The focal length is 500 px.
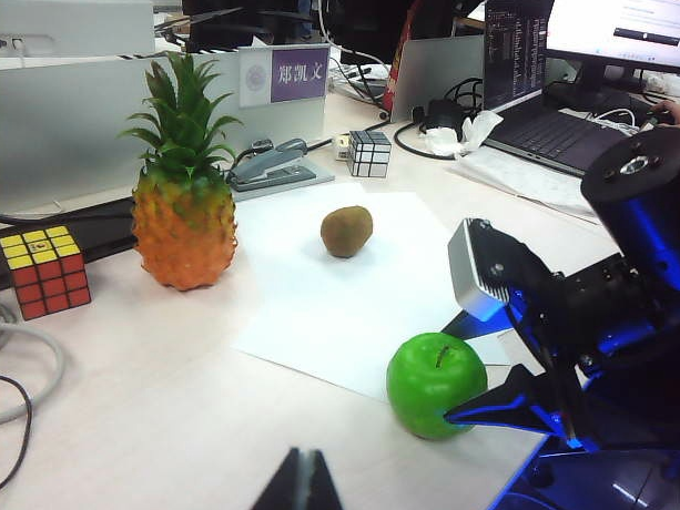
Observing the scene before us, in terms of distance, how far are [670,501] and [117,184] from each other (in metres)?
1.367

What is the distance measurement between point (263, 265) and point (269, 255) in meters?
0.022

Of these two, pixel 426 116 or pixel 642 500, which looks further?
pixel 642 500

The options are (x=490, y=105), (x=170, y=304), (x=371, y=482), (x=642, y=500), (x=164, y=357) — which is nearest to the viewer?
(x=371, y=482)

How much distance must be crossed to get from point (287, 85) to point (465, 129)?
379mm

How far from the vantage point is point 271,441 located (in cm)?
38.8

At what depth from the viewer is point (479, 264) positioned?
297mm

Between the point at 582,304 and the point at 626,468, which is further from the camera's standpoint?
the point at 626,468

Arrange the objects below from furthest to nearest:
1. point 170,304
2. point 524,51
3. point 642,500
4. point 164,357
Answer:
point 642,500 > point 524,51 > point 170,304 > point 164,357

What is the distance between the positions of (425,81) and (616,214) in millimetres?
883

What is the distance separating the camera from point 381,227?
0.686 meters

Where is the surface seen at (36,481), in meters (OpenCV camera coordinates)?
(-0.203, 0.152, 0.343)

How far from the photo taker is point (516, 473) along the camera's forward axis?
1.273ft

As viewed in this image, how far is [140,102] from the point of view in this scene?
0.668 metres

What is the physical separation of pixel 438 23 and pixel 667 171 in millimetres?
1021

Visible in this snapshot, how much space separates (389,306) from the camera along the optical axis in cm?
54.3

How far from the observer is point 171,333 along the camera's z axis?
0.474 metres

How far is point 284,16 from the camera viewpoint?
2349 mm

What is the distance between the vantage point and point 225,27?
185.3 centimetres

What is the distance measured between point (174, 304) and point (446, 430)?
0.951ft

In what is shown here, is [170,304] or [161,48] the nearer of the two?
[170,304]

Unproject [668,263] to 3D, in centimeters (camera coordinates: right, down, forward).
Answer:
(18.5, 0.5, 28.0)

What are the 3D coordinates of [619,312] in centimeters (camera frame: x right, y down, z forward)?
(17.4, 3.5, 30.9)
